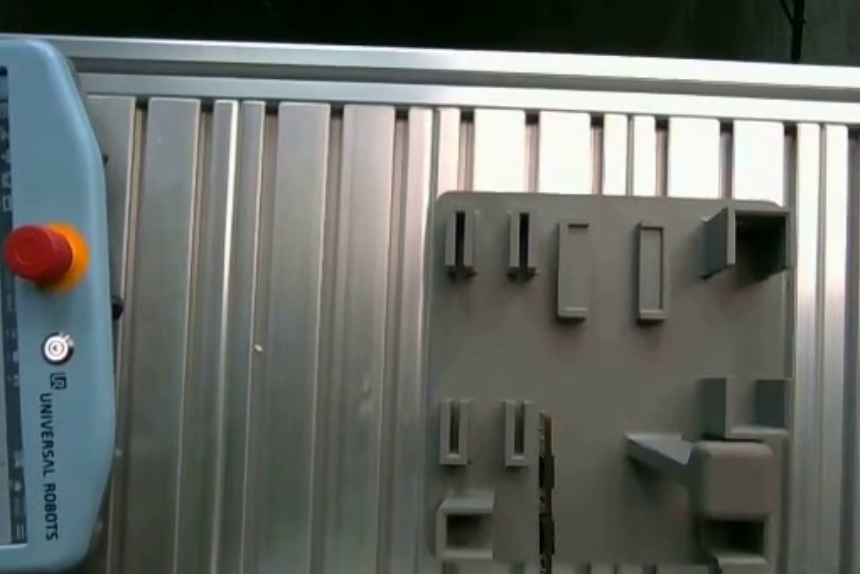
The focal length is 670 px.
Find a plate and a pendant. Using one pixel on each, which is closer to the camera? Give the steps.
Plate: at (607, 389), depth ~ 39.4 cm
Pendant: at (17, 306), depth ~ 35.7 cm
Compare the depths: 35.7 < 39.4
Closer: pendant
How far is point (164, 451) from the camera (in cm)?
39.5
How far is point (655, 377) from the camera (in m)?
0.39
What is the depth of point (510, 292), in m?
0.39
